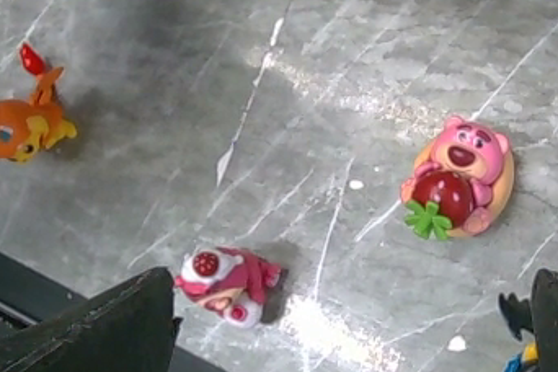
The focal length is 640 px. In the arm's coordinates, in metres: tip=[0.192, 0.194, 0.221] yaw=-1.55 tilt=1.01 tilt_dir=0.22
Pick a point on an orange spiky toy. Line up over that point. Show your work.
Orange spiky toy: pixel (12, 129)
Where the gripper would land: (483, 281)
Gap right in the picture ≈ -0.270 m
Gap up in the picture ≈ 0.089 m
Picture right, in the arm's axes = (cos(yaw), sin(yaw)) = (cos(-1.55), sin(-1.55)) = (0.021, -1.000)
Picture up, in the arm's axes = (-sin(yaw), cos(yaw)) = (1.000, 0.021)
Move = gap right × picture right + gap up × picture up = -0.270 × (0.021, -1.000) + 0.089 × (1.000, 0.021) = (0.083, 0.272) m
Goal = tip + move = (0.192, 0.194) + (0.083, 0.272) = (0.275, 0.466) m
Length of the move = √(0.083² + 0.272²) = 0.284 m
Lined up before the move (within 0.02 m)? 0.284 ≥ 0.02, so no
